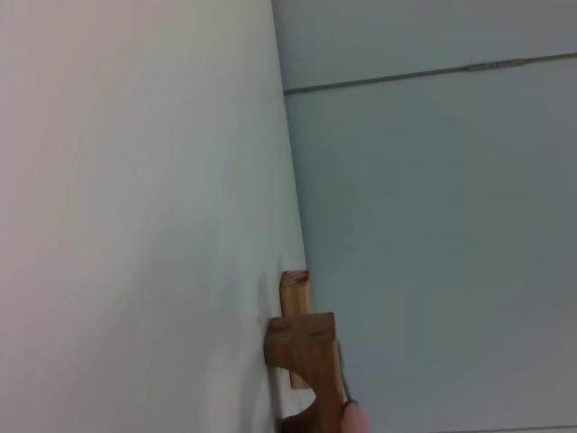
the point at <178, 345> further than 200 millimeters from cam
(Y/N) N
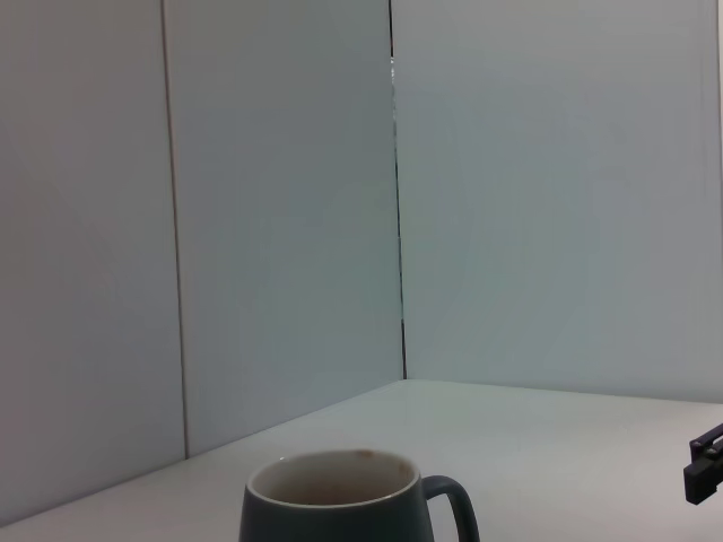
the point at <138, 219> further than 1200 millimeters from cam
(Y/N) N
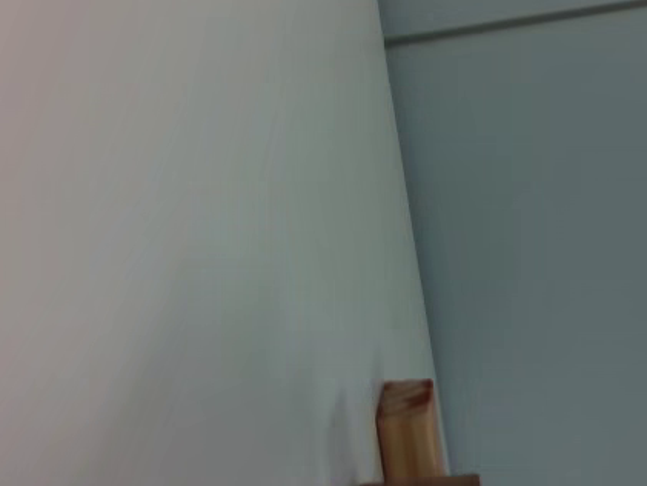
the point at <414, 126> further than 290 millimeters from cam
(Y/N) Y
